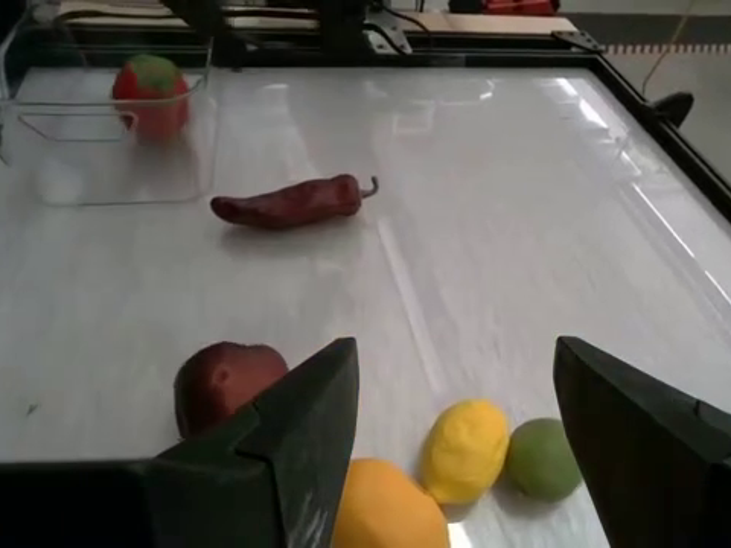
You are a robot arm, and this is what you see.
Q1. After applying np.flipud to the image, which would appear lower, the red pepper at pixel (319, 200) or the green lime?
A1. the red pepper

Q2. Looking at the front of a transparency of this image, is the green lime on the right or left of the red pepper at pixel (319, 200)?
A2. right

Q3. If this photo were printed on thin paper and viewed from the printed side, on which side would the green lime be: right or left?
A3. right

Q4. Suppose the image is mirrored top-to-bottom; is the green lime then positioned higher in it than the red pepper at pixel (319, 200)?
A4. yes

